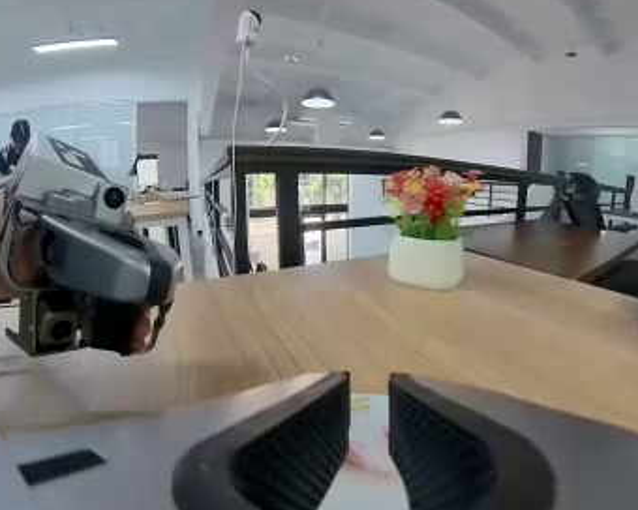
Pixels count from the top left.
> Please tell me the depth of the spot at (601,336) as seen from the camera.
Close to 0.2 m.
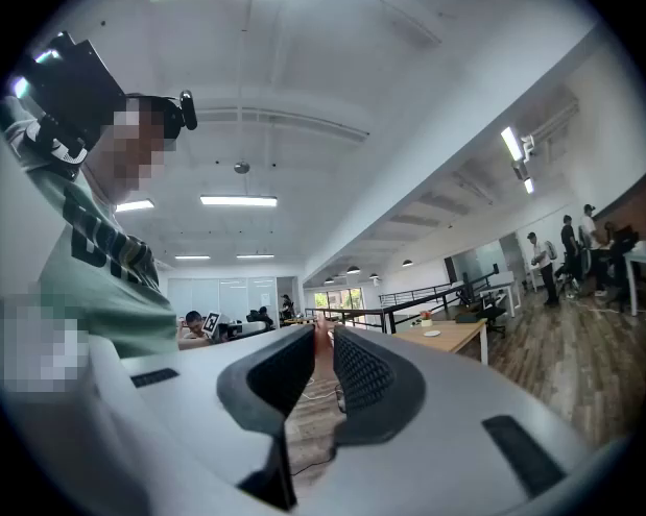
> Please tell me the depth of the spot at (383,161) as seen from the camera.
Close to 1.7 m.
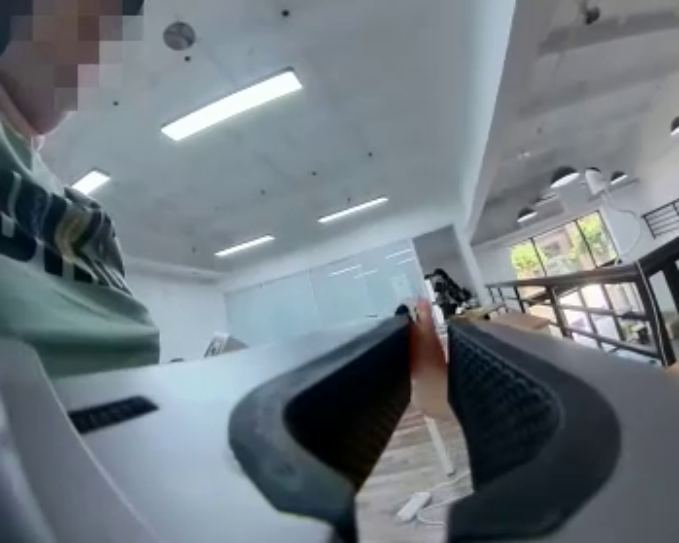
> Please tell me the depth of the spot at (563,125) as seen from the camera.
Close to 4.3 m.
